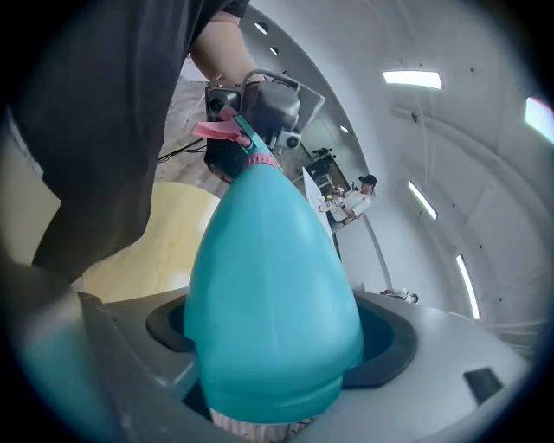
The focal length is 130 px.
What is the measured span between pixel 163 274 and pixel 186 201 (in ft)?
0.979

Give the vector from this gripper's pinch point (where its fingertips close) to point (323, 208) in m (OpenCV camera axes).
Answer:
(0.569, -0.201, 1.381)

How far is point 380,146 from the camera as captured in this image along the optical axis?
373.6 cm

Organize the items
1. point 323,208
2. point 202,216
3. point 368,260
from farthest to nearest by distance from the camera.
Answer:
point 368,260 → point 323,208 → point 202,216

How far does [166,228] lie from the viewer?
38.4cm

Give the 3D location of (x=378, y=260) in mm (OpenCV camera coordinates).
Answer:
(3658, 1395, 3852)

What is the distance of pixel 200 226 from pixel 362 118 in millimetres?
5533

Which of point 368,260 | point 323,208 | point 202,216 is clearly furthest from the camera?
point 368,260

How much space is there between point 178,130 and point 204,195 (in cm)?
199.4

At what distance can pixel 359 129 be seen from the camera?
3612 millimetres

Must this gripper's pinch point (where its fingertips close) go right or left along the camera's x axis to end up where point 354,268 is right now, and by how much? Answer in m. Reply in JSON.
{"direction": "right", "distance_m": 2.923}

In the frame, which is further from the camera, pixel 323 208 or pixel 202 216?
pixel 323 208

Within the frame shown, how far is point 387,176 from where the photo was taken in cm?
446.2

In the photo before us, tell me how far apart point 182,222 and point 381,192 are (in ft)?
23.823

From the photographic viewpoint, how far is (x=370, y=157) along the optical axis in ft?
13.841

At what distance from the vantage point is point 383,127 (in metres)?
3.158

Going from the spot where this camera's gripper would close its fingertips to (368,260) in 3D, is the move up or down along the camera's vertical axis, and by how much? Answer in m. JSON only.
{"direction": "down", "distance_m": 1.353}

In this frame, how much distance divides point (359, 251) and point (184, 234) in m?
5.519

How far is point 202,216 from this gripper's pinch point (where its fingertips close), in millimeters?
513

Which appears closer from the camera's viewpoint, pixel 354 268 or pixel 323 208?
pixel 323 208

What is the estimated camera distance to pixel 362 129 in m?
3.571

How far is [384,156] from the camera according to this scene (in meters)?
3.922

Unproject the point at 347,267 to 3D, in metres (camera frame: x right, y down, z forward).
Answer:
(2.724, 1.750, 4.453)

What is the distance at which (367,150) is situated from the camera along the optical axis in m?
4.078

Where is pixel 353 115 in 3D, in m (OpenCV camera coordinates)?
(2.631, -3.577, 3.316)

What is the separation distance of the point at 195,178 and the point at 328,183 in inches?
256.42
